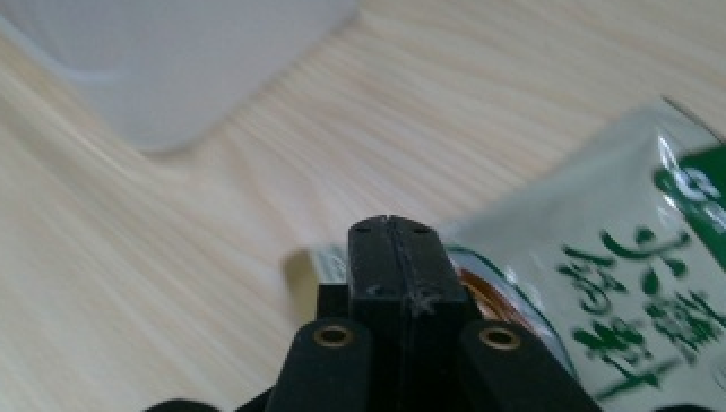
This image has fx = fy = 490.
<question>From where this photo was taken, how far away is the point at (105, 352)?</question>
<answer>15.2 cm.</answer>
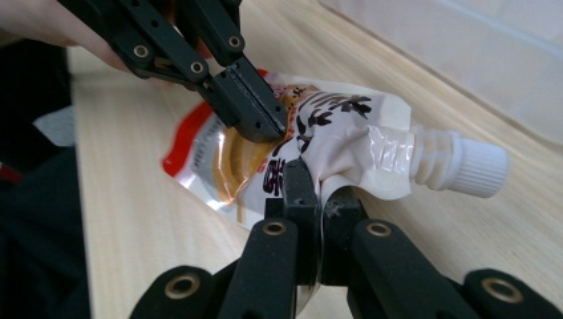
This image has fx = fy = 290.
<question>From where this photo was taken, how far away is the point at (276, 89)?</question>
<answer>15.6 cm.</answer>
